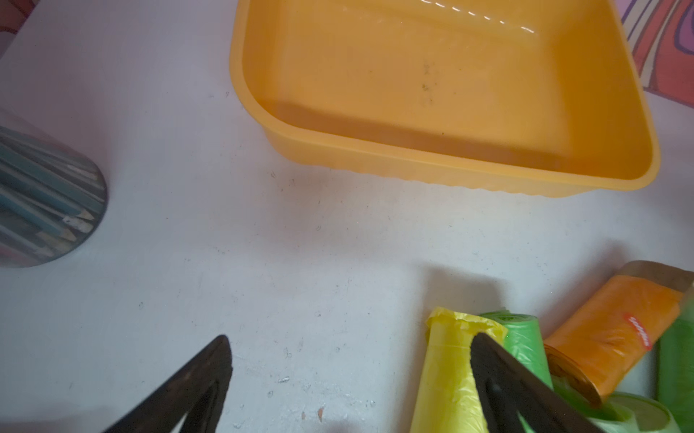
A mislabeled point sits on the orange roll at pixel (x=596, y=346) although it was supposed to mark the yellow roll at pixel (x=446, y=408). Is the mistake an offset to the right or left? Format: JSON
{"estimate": "right"}

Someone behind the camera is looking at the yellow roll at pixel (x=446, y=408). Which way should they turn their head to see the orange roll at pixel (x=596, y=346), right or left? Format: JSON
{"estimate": "right"}

